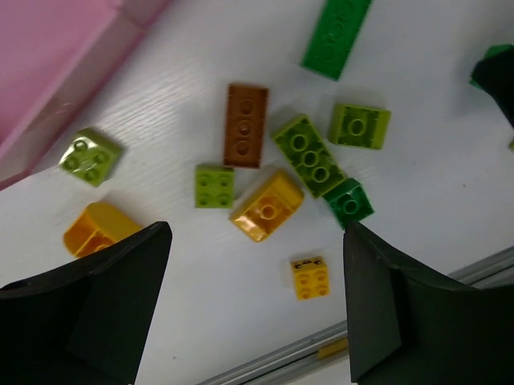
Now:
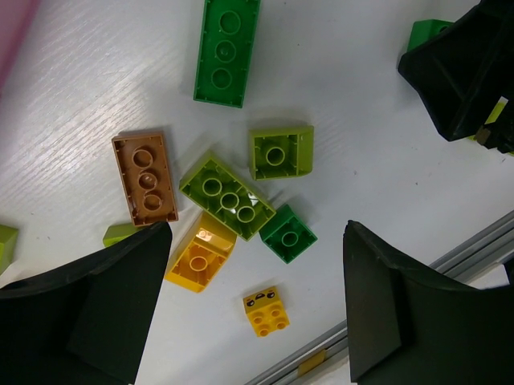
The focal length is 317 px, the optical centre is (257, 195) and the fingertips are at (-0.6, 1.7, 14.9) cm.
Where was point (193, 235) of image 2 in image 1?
[269, 185]
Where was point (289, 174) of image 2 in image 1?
[365, 146]
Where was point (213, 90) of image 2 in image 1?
[318, 61]
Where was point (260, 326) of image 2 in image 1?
[303, 289]
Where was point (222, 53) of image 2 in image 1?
[333, 33]
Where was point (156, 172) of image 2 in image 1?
[253, 121]
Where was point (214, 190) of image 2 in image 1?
[300, 146]
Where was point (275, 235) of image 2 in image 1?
[338, 200]
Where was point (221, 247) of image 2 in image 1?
[290, 201]
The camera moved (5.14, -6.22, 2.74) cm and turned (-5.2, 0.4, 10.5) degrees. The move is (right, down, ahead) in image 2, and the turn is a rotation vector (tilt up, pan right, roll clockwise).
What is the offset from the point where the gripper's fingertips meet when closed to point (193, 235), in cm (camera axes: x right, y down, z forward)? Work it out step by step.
Same point in image 1: (269, 185)
Lens distortion: small
With the camera's turn undone = (269, 185) rotated by (5.2, -0.4, -10.5) degrees = (262, 154)
Parallax in y = 154 - 235 = -81 px
Pixels from centre = 154 - 195 = -41 px
Depth = (focal length × move down - pixels from centre × move ahead) / parallax = (317 × (-6.22) - (-41) × 2.74) / (-81) = (-1971.74 - (-112.34)) / (-81) = -1859.4 / (-81) = 23.0 cm
Right of the camera = (x - centre x) × depth / focal length = (193 - 257) × 23.0 / 317 = -4.6 cm
Down from the camera = (y - centre y) × depth / focal length = (235 - 195) × 23.0 / 317 = 2.9 cm
From the fingertips = (right, down, depth) - fingertips = (-4.6, 2.9, 23.0) - (-0.6, 1.7, 14.9) = (-4.0, 1.2, 8.1) cm
Is that point where the fingertips would close? no
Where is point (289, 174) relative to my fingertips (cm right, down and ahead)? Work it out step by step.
Same point in image 1: (365, 146)
Lens distortion: small
With the camera's turn undone = (365, 146) rotated by (5.2, -0.4, -10.5) degrees = (351, 97)
Parallax in y = 97 - 174 = -77 px
Pixels from centre = 97 - 195 = -98 px
Depth = (focal length × move down - pixels from centre × move ahead) / parallax = (317 × (-6.22) - (-98) × 2.74) / (-77) = (-1971.74 - (-268.52)) / (-77) = -1703.22 / (-77) = 22.1 cm
Right of the camera = (x - centre x) × depth / focal length = (289 - 257) × 22.1 / 317 = 2.2 cm
Down from the camera = (y - centre y) × depth / focal length = (174 - 195) × 22.1 / 317 = -1.5 cm
From the fingertips = (right, down, depth) - fingertips = (2.2, -1.5, 22.1) - (-0.6, 1.7, 14.9) = (2.8, -3.2, 7.2) cm
Is that point where the fingertips would close? no
